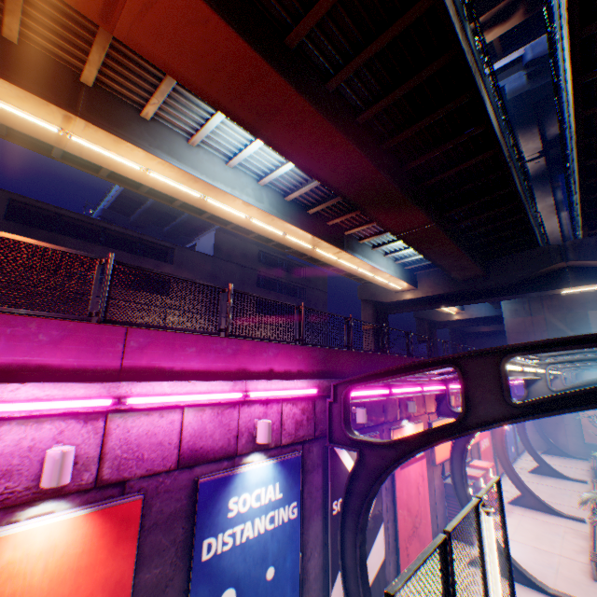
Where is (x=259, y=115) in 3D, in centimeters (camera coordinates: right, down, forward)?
(-115, -546, 890)

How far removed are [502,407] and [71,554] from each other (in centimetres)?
657

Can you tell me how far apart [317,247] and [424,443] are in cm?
1402

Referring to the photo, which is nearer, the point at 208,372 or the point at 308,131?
the point at 208,372

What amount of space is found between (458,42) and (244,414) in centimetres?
1117

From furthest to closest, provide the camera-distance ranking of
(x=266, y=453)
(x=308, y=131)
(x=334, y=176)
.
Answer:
1. (x=334, y=176)
2. (x=308, y=131)
3. (x=266, y=453)

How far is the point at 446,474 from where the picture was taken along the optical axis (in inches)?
520

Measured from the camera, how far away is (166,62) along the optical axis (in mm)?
7422

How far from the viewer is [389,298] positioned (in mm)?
28406

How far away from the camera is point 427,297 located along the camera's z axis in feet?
86.5

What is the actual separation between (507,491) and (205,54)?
79.3 feet

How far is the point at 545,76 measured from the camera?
24.0 m

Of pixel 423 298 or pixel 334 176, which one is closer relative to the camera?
pixel 334 176

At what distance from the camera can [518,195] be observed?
15.2 m

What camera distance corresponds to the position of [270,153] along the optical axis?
12.7 m

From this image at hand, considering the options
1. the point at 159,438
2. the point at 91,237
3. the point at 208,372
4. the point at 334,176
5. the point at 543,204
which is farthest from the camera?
the point at 543,204

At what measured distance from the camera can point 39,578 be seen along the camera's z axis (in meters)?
3.63

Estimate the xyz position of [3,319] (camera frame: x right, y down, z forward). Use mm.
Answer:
(-3817, 271, 3859)

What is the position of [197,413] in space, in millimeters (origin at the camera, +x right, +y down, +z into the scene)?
(-1858, 2115, 5480)

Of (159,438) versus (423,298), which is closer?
(159,438)

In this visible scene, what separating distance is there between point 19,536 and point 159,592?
93.0 inches

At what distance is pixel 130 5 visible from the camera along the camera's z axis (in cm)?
625

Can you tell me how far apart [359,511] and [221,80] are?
35.6ft
